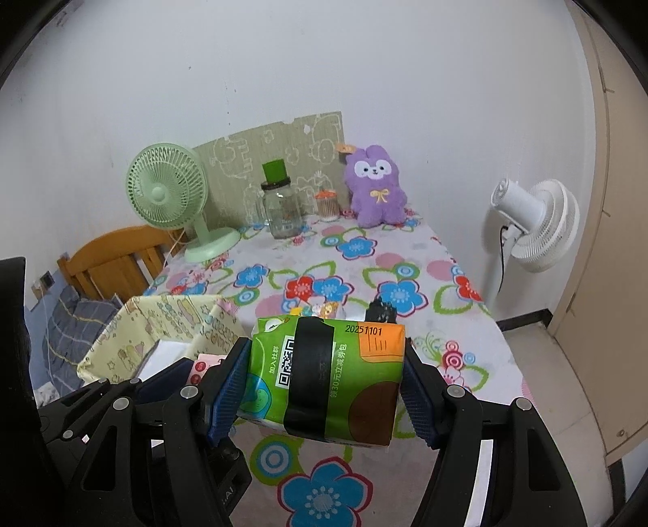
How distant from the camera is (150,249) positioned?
2.423ft

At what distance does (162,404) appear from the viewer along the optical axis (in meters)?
0.069

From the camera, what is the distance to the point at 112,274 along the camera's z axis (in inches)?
31.48

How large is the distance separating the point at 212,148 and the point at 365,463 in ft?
2.505

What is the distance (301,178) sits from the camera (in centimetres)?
65.0

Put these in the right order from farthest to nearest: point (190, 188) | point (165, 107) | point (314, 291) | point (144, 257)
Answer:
point (144, 257)
point (165, 107)
point (190, 188)
point (314, 291)

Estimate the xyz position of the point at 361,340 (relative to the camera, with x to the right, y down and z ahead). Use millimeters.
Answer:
(16, 26, 99)

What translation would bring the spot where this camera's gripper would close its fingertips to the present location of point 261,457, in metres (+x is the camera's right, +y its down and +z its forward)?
(-0.061, 0.143, 0.068)

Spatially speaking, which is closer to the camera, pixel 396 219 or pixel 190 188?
pixel 190 188

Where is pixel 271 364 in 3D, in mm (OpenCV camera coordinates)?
(-22, 38, 103)

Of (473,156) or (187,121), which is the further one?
(473,156)

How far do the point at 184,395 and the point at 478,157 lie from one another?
826mm

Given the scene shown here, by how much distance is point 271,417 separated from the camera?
0.092 metres

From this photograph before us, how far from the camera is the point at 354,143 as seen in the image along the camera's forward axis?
1.935 ft

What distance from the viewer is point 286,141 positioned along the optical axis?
1.934 ft

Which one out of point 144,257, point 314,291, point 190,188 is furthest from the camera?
point 144,257

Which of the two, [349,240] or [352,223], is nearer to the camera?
[349,240]

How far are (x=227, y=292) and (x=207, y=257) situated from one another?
0.639ft

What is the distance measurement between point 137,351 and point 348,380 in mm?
368

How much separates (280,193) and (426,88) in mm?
491

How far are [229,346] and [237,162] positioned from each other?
55.3 cm

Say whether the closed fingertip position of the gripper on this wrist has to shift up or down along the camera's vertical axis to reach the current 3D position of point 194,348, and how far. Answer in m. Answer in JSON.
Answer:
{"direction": "down", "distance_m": 0.030}

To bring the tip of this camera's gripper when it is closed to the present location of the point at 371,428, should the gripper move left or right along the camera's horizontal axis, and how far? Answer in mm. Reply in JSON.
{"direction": "right", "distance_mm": 17}

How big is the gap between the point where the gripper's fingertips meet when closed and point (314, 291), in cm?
27.8

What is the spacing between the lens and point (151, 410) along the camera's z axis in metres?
0.063

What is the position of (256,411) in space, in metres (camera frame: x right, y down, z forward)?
(-0.028, 0.058, 0.094)

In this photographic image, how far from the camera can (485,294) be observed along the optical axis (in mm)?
860
